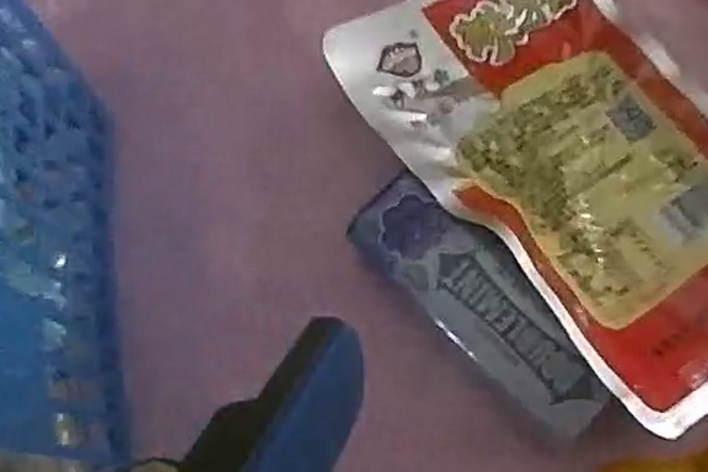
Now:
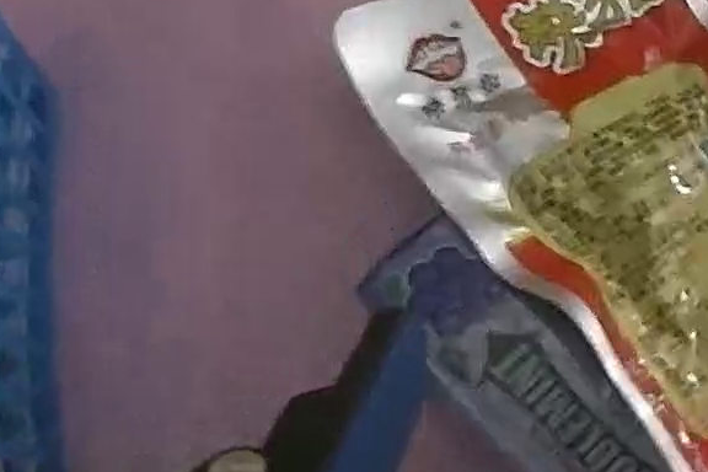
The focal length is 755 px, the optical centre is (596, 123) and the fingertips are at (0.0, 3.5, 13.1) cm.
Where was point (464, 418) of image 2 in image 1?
[423, 316]
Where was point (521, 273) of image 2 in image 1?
[465, 211]
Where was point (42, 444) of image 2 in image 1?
[107, 382]
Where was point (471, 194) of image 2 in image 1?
[428, 156]
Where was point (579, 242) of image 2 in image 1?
[510, 188]
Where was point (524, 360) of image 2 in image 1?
[466, 272]
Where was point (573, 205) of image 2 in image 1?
[505, 161]
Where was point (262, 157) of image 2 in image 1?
[273, 144]
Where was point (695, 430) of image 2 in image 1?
[601, 324]
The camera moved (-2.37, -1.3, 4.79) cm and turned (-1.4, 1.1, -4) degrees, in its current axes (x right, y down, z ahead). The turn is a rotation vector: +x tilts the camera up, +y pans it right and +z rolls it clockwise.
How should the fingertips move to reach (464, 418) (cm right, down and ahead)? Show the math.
Match in image 1: (423, 316)
Lens distortion: too large to triangulate
Depth ≈ 14.0 cm
Right of the camera ≈ -2.6 cm
Down from the camera ≈ 5.9 cm
From the fingertips = (right, down, depth) - fingertips = (-2.6, 5.9, 14.0) - (0.0, 3.5, 13.1) = (-2.6, 2.4, 0.9) cm
Between the fingers? no
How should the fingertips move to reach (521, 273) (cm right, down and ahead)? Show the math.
Match in image 1: (465, 211)
Lens distortion: small
With the camera's turn undone = (465, 211) rotated by (1.4, -1.1, 4) degrees = (445, 183)
Disparity in y = 183 - 273 = -90 px
Pixels from centre = 183 - 123 = 60 px
Depth = (focal length · move down - pixels from centre · move ahead) / disparity = (755 · (-1.3) - 60 · 4.79) / (-90) = (-981.5 - 287.4) / (-90) = -1268.9 / (-90) = 14.1 cm
Right of the camera = (x - centre x) · depth / focal length = (521 - 596) · 14.1 / 755 = -1.4 cm
Down from the camera = (y - centre y) · depth / focal length = (273 - 123) · 14.1 / 755 = 2.8 cm
From the fingertips = (right, down, depth) - fingertips = (-1.4, 2.8, 14.1) - (0.0, 3.5, 13.1) = (-1.4, -0.7, 1.0) cm
Between the fingers? maybe
